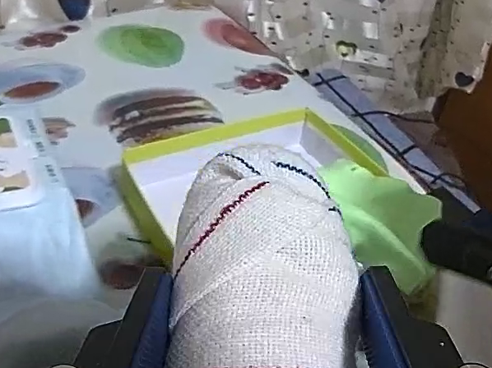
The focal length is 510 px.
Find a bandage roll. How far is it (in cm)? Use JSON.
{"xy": [265, 290], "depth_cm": 10.2}
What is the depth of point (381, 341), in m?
0.094
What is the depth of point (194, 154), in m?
0.345
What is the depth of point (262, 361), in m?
0.092
